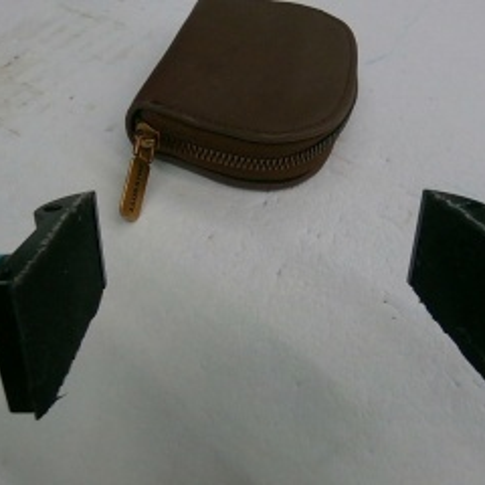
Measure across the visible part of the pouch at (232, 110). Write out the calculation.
Actual size ≈ 8.7 cm
Edges: (128, 110), (350, 110)
Size in pixels = 350 − 128 = 222 px
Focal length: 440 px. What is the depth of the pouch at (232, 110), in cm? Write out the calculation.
Distance = focal length × actual size / size in pixels = 440 × 8.7 / 222 = 17.2 cm
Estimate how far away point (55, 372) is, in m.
0.080
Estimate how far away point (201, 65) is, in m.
0.182
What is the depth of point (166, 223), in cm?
16.7
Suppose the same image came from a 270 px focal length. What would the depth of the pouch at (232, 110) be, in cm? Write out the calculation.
Distance = focal length × actual size / size in pixels = 270 × 8.7 / 222 = 10.6 cm
